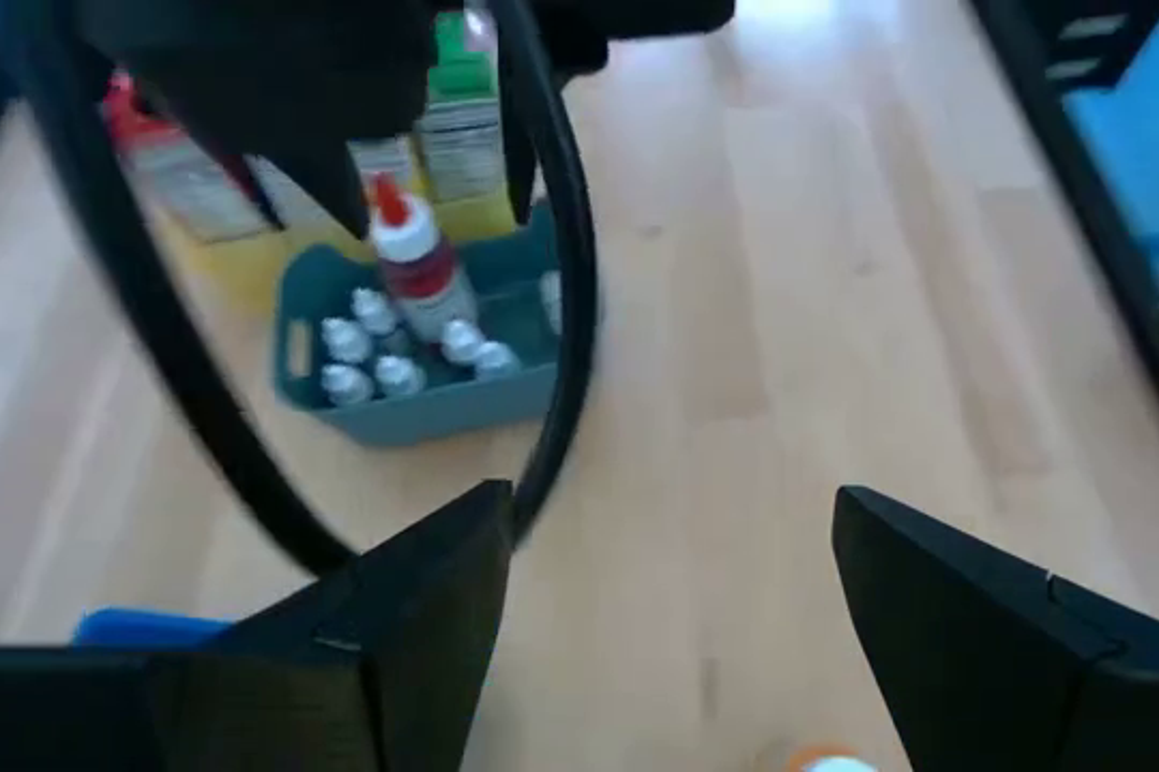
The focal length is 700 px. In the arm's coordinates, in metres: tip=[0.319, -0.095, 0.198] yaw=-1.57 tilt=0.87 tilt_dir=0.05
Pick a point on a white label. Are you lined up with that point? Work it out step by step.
White label: at (460, 125)
Where the gripper would land if it went straight down: (667, 686)
Error right in the image ≈ -0.088 m
Error up in the image ≈ 0.237 m
Image right, in the arm's axes = (cos(yaw), sin(yaw)) = (cos(-1.57), sin(-1.57)) = (0.001, -1.000)
Image up, in the arm's axes = (-sin(yaw), cos(yaw)) = (1.000, 0.001)
Move = error right × image right + error up × image up = -0.088 × (0.001, -1.000) + 0.237 × (1.000, 0.001) = (0.237, 0.088) m
Goal = tip + move = (0.319, -0.095) + (0.237, 0.088) = (0.556, -0.007) m
Length of the move = √(0.237² + 0.088²) = 0.253 m
Lined up (within 0.02 m)? 0.253 ≥ 0.02, so no
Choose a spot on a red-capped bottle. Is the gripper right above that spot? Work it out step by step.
Red-capped bottle: at (417, 258)
Where the gripper would land if it went straight down: (667, 686)
Error right in the image ≈ -0.106 m
Error up in the image ≈ 0.173 m
Image right, in the arm's axes = (cos(yaw), sin(yaw)) = (cos(-1.57), sin(-1.57)) = (0.001, -1.000)
Image up, in the arm's axes = (-sin(yaw), cos(yaw)) = (1.000, 0.001)
Move = error right × image right + error up × image up = -0.106 × (0.001, -1.000) + 0.173 × (1.000, 0.001) = (0.173, 0.106) m
Goal = tip + move = (0.319, -0.095) + (0.173, 0.106) = (0.492, 0.011) m
Length of the move = √(0.173² + 0.106²) = 0.203 m
Lined up (within 0.02 m)? 0.203 ≥ 0.02, so no
